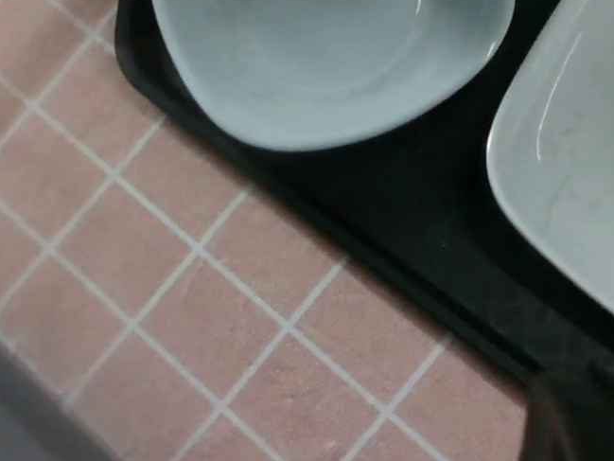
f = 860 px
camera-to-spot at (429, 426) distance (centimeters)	31.3
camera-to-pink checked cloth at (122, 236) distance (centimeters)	34.2
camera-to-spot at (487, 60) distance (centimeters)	30.1
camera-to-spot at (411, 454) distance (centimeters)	31.2
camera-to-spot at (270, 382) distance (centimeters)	32.3
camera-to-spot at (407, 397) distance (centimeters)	31.5
